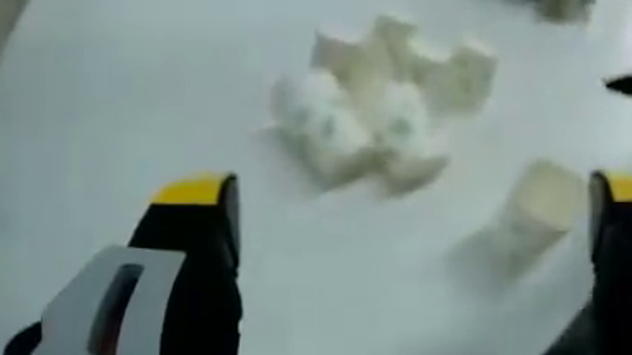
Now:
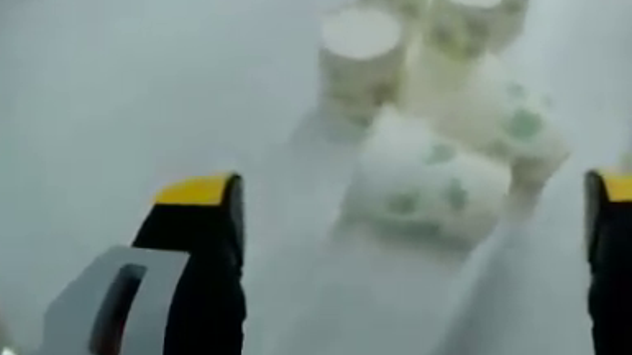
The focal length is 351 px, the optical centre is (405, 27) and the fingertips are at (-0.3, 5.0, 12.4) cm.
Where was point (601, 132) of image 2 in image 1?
[479, 202]
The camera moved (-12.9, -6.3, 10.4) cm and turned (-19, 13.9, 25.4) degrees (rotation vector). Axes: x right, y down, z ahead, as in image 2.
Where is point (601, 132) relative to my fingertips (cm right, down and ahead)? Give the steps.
Same point in image 1: (479, 202)
Lens distortion: too large to triangulate
Estimated depth ≈ 25.7 cm
Right of the camera ≈ 16.8 cm
Down from the camera ≈ 8.9 cm
From the fingertips = (right, down, depth) - fingertips = (16.8, 8.9, 25.7) - (-0.3, 5.0, 12.4) = (17.1, 3.9, 13.3) cm
Is that point where the fingertips would close? no
